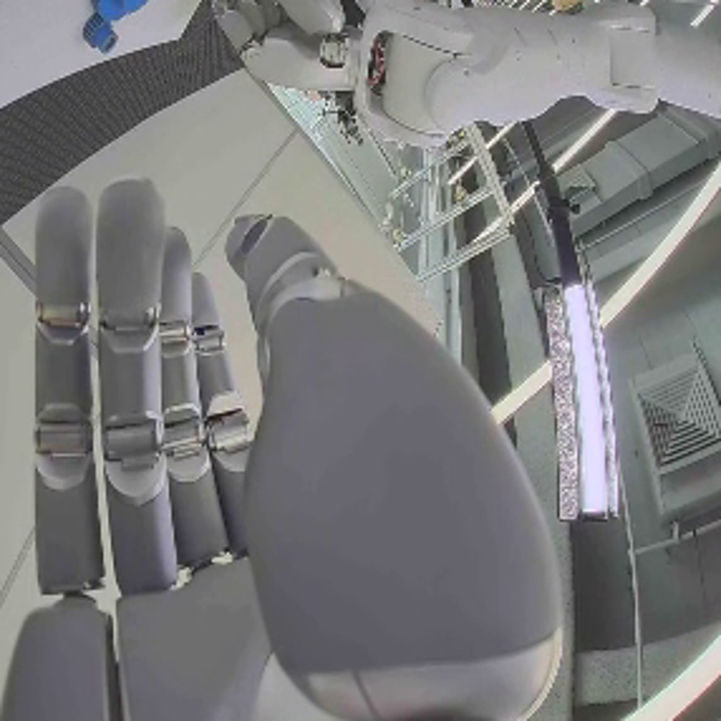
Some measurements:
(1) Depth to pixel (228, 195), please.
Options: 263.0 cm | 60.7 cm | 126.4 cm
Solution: 126.4 cm
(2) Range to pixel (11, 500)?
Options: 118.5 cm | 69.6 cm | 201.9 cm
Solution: 69.6 cm
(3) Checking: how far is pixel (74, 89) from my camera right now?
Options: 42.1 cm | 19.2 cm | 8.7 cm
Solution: 19.2 cm
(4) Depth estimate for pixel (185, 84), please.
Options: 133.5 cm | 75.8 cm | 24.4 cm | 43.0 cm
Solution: 43.0 cm
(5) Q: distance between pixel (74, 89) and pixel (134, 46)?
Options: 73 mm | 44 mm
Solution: 73 mm
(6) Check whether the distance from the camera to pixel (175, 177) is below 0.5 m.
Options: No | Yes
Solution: No
